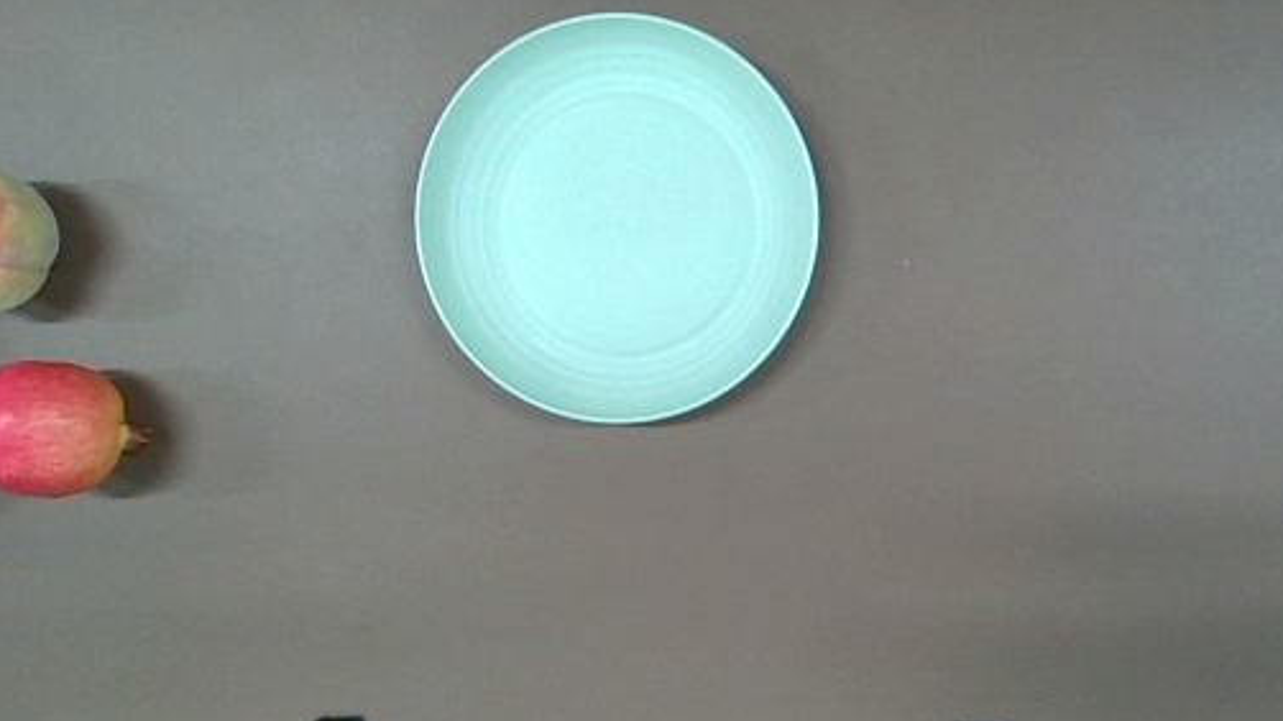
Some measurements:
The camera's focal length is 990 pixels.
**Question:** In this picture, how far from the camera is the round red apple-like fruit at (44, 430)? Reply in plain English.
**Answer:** 53 centimetres, roughly.

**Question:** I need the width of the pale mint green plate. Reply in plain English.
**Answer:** About 23 centimetres across.

